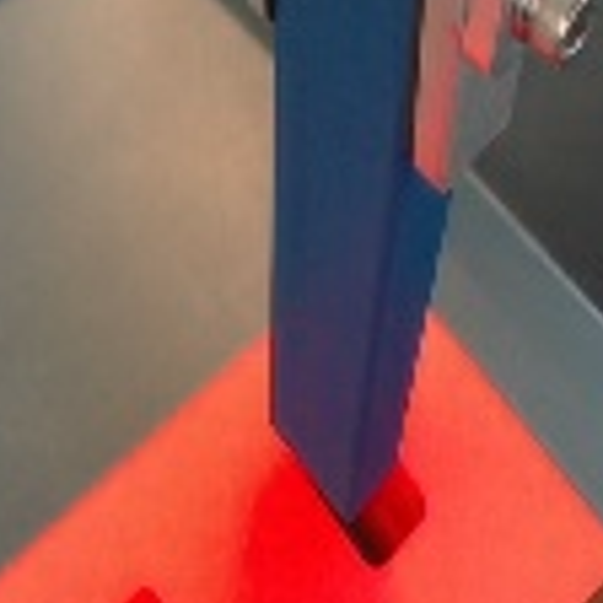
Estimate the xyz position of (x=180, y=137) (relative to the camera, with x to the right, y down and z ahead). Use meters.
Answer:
(-0.051, -0.053, 0.359)

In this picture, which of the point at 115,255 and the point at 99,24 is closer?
the point at 115,255

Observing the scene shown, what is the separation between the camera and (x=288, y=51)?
15.4 cm

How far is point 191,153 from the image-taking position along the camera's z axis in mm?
356

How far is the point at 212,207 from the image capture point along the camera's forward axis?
1.134 ft

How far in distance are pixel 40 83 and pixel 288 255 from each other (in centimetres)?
21.4

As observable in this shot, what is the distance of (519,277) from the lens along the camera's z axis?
0.349 meters

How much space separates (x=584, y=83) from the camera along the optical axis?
322mm

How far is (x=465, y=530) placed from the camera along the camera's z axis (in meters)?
0.248

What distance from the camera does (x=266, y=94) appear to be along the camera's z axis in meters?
0.374

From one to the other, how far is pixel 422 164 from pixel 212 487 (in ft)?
0.415

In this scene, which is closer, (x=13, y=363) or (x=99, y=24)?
(x=13, y=363)

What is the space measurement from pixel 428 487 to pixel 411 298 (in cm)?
8.2

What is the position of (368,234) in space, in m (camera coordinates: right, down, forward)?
(0.013, -0.010, 0.163)

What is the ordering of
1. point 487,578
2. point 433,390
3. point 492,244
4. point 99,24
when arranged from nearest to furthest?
1. point 487,578
2. point 433,390
3. point 492,244
4. point 99,24

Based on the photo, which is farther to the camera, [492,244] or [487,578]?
[492,244]

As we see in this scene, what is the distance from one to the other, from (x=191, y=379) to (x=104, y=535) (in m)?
0.083

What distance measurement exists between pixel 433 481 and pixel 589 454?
0.316ft

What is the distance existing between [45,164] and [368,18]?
24.0cm

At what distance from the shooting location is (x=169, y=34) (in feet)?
1.252

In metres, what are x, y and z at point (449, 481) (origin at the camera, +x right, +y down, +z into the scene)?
(0.045, 0.040, 0.254)

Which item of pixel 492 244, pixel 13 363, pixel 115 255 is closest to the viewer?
pixel 13 363

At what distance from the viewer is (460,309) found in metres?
0.339
